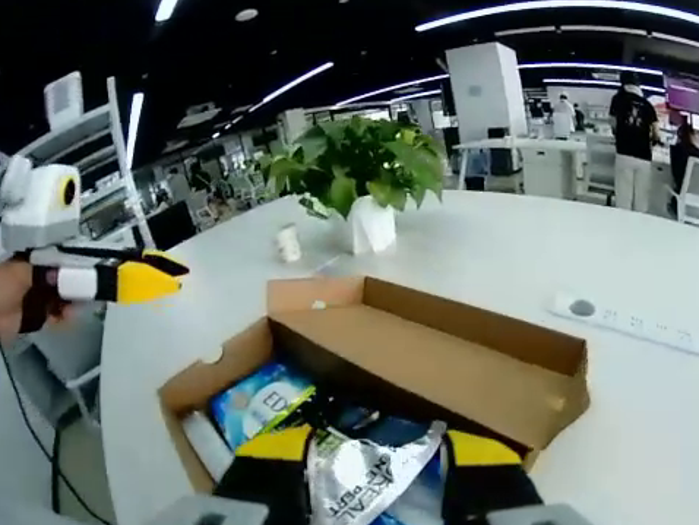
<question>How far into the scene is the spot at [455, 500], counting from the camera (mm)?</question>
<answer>59</answer>
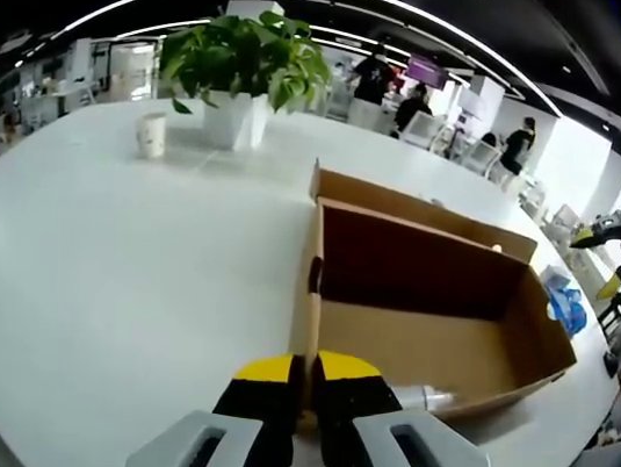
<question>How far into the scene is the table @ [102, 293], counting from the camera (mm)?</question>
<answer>173</answer>
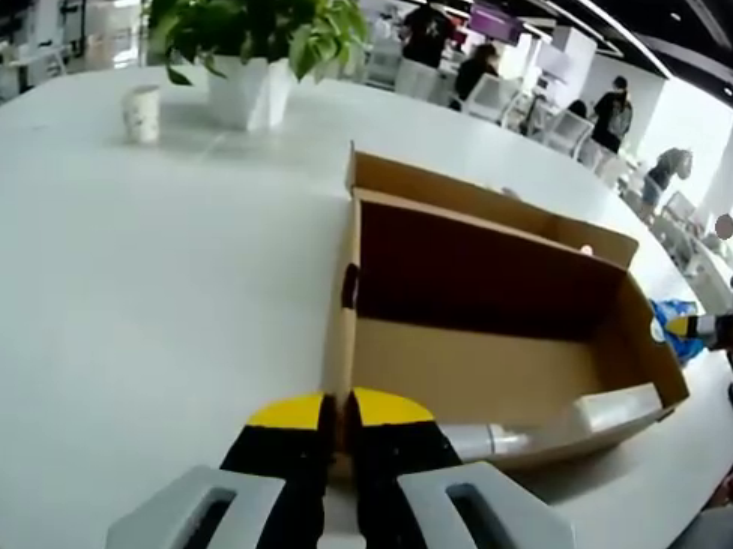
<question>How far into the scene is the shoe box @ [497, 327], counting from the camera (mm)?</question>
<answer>262</answer>
